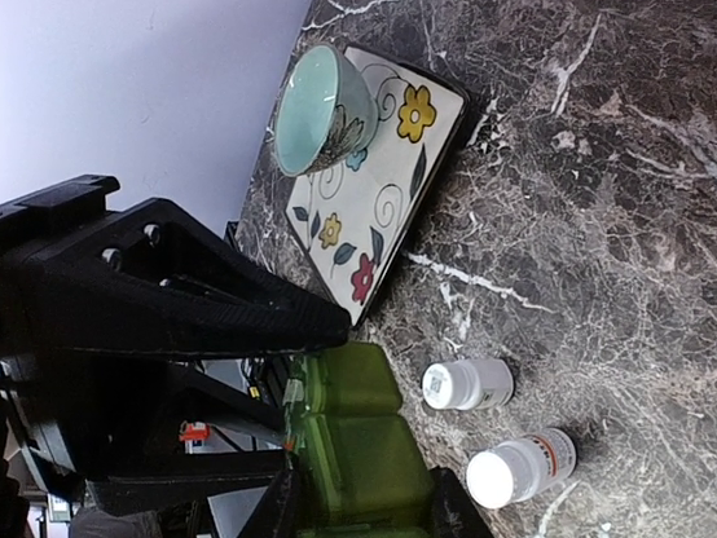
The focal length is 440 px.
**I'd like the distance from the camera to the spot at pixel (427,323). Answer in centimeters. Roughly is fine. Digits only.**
32

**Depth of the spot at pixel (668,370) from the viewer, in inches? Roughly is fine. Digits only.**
7

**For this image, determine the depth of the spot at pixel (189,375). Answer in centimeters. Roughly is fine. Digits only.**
16

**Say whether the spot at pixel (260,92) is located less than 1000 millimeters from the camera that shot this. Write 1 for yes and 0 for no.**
1

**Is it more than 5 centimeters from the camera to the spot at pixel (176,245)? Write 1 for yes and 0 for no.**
1

